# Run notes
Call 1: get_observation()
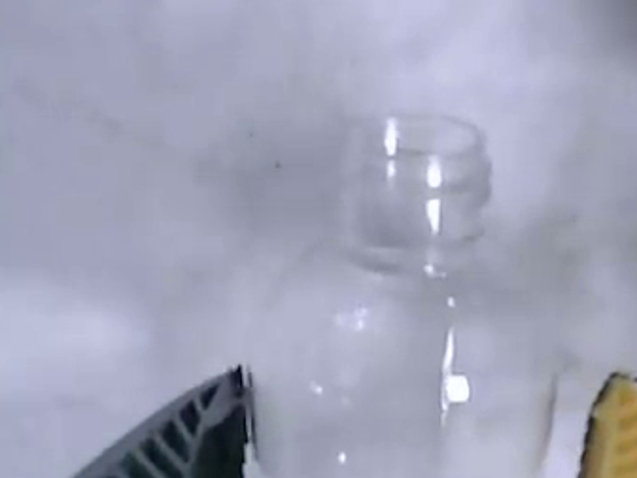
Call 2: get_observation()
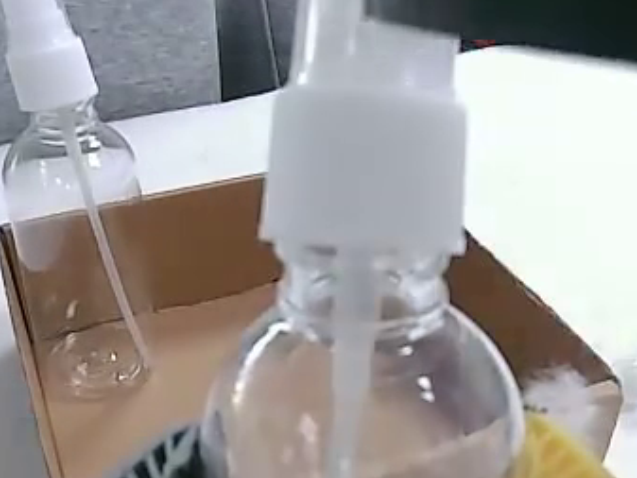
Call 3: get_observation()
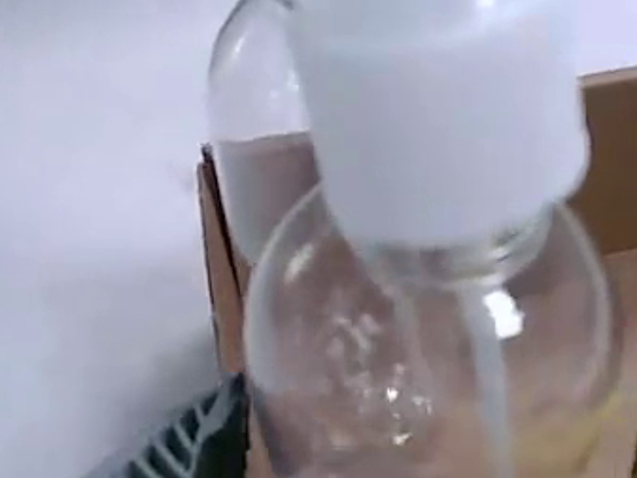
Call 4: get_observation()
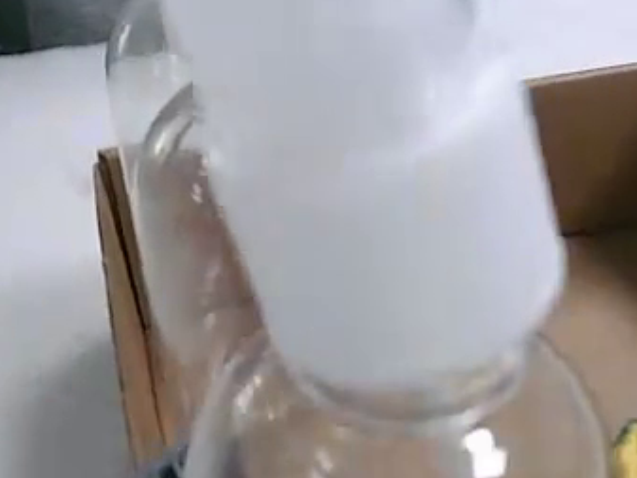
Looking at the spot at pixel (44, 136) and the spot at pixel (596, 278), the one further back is the spot at pixel (44, 136).
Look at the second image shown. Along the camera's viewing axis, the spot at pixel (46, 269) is 279 mm out.
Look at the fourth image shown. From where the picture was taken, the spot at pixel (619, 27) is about 366 mm away.
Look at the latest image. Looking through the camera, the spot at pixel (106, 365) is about 220 mm away.
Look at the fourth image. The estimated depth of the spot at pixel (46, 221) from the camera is 271 mm.
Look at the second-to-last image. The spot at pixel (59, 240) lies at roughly 232 mm from the camera.
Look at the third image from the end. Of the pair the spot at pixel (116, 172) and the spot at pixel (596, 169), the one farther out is the spot at pixel (596, 169).
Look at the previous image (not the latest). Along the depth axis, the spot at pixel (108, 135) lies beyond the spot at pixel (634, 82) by 84 mm.
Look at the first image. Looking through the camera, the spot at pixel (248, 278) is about 136 mm away.
